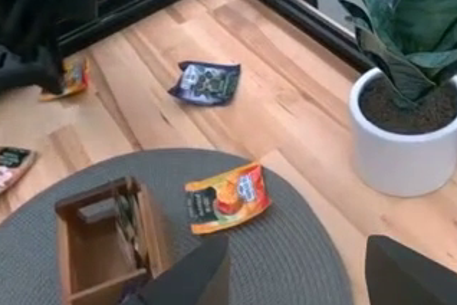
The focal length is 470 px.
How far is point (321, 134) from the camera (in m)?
0.467
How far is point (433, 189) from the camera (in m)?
0.401
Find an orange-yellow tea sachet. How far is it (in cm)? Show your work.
Location: (226, 199)
Opposite edges: (188, 211), (265, 187)
Apparent size = √((265 - 188)² + (211 - 187)²) = 81 px
Actual size ≈ 7.4 cm
Distance from the camera = focal length · actual size / apparent size = 470 · 7.4 / 81 = 42.9 cm
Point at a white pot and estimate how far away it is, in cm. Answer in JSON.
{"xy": [404, 163], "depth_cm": 37.2}
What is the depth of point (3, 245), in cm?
44.6
